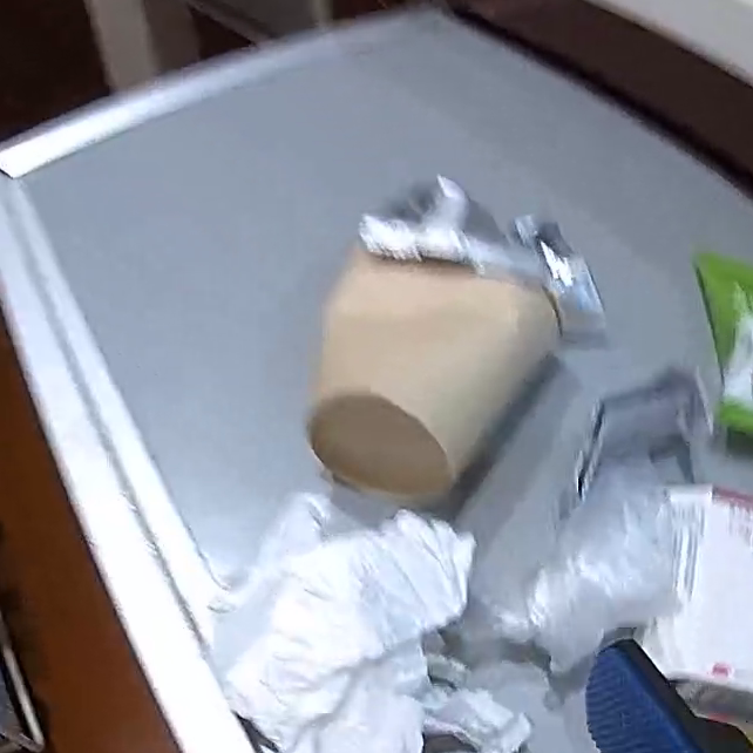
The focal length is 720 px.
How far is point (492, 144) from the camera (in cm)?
37.2
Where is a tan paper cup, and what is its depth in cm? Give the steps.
Position in the image: (428, 348)
Edge pixels: (320, 351), (507, 406)
Apparent size = √((507 - 320)² + (406 - 351)²) = 195 px
Physical size ≈ 6.4 cm
Distance = focal length · physical size / apparent size = 720 · 6.4 / 195 = 23.6 cm
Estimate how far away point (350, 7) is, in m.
0.593
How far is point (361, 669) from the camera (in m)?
0.178
